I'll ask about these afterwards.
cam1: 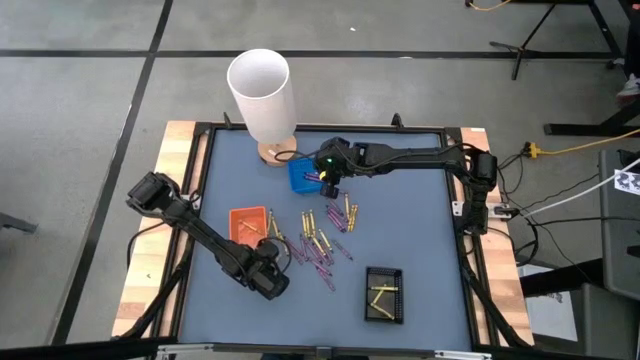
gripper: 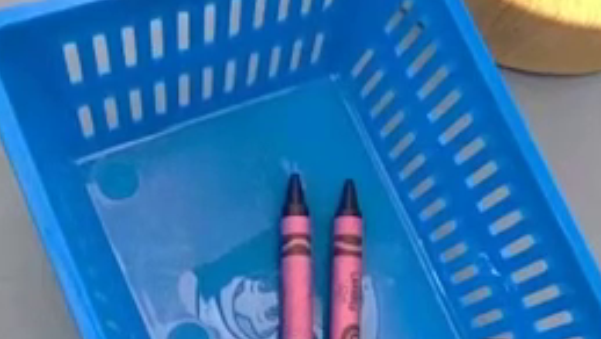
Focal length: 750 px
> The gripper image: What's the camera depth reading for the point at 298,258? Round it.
I'd say 0.21 m.
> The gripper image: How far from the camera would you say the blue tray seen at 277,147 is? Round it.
The camera is 0.23 m from the blue tray seen at 277,147.
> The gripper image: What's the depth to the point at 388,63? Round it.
Looks like 0.22 m.
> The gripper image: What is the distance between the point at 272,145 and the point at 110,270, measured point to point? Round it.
Just about 0.06 m.
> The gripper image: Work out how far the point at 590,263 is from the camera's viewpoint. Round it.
Depth: 0.18 m.
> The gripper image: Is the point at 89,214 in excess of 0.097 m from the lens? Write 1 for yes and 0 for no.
1
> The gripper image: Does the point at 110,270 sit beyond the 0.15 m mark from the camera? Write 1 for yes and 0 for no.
1
